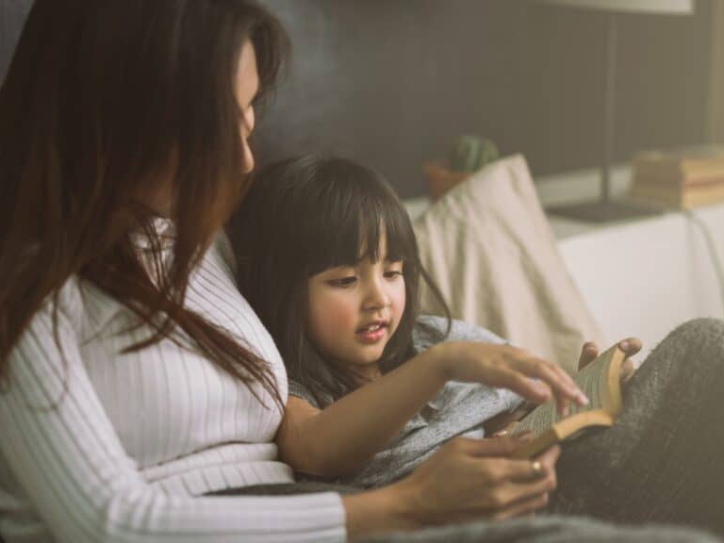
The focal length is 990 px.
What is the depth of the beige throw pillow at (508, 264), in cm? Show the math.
Edge pixels: (482, 168), (571, 373)
Real size ~ 33.6 cm
Size in the image = sqrt((571 - 482)**2 + (373 - 168)**2) = 223 px
Distance from the camera = focal length * real size / size in the image = 990 * 33.6 / 223 = 149.2 cm
